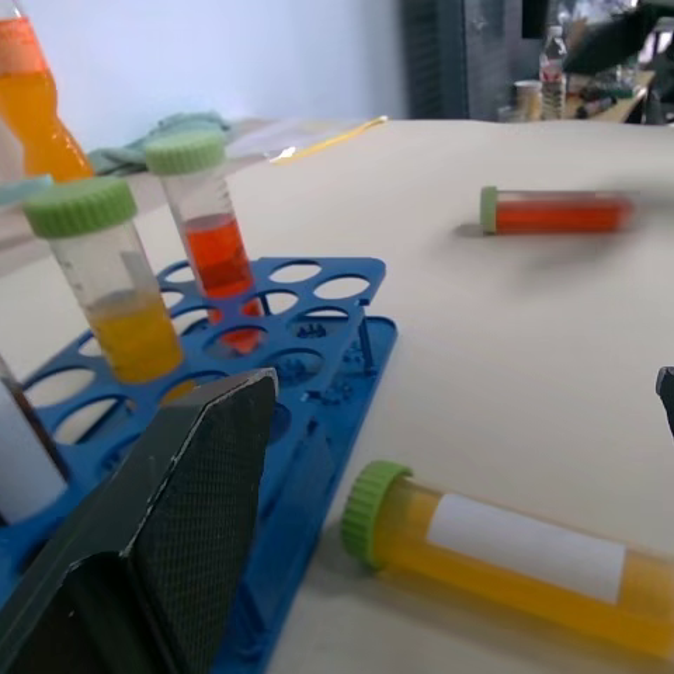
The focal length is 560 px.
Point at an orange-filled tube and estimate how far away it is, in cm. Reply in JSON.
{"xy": [510, 211], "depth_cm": 40.7}
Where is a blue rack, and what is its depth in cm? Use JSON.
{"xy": [326, 350], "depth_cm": 22.1}
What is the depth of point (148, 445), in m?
0.068
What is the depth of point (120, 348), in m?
0.209
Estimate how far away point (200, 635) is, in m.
0.067
